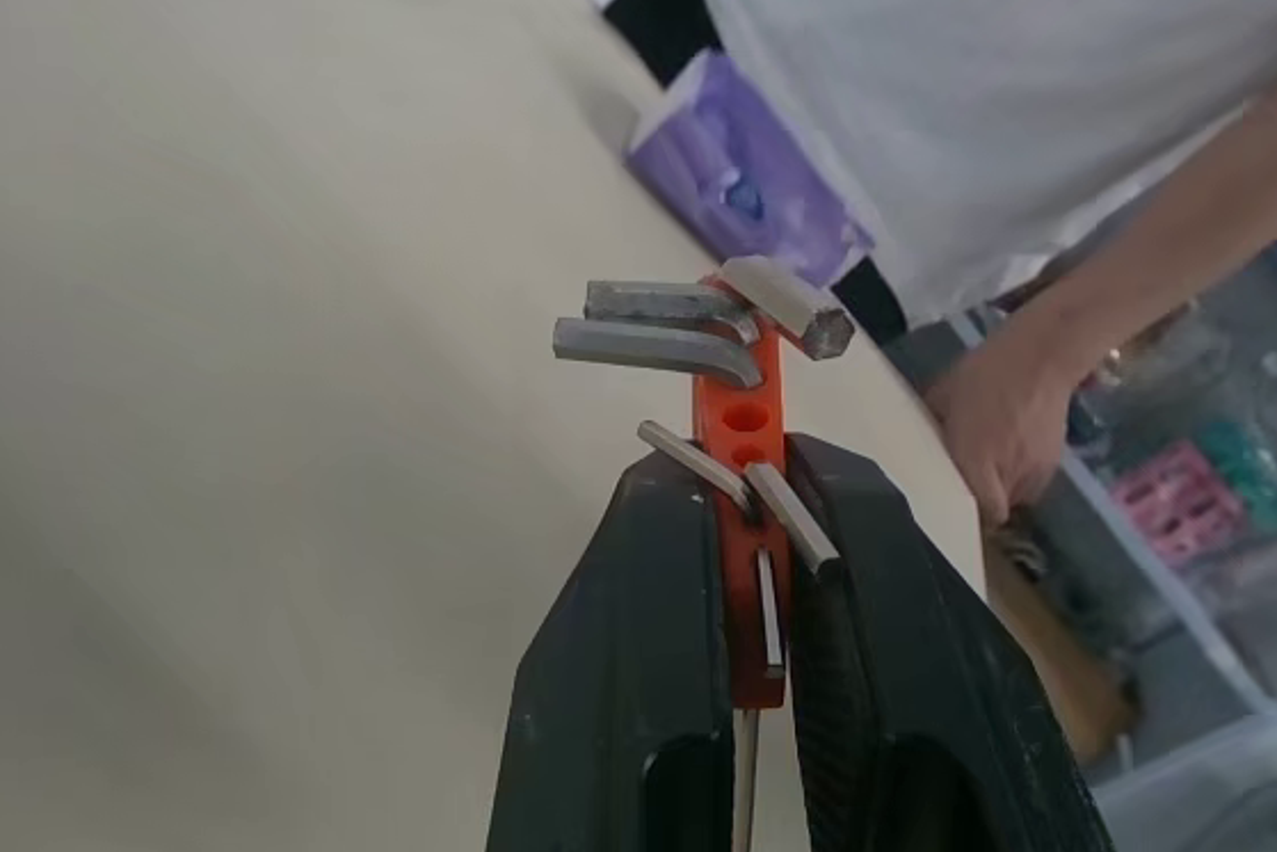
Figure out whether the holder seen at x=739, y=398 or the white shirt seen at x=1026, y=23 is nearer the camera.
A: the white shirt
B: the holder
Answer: B: the holder
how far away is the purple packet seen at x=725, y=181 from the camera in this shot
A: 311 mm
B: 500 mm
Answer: B: 500 mm
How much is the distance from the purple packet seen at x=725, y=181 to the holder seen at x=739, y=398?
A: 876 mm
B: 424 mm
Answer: B: 424 mm
